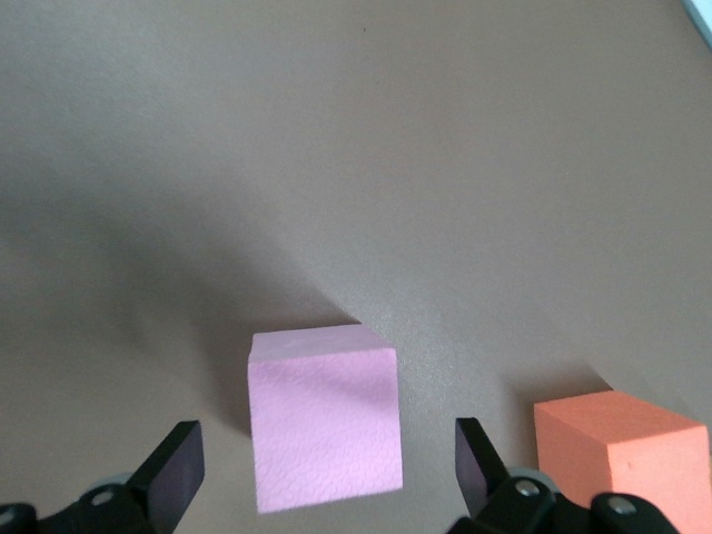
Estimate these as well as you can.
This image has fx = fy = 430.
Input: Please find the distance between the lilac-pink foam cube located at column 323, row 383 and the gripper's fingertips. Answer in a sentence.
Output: Measured at the fingertips, my distance to the lilac-pink foam cube located at column 323, row 383 is 16 mm.
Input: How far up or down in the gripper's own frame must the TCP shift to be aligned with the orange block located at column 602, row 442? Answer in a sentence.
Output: In the gripper frame, the vertical correction needed to align with the orange block located at column 602, row 442 is 30 mm down.
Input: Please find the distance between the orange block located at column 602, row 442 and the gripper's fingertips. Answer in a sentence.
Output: Measured at the fingertips, my distance to the orange block located at column 602, row 442 is 140 mm.
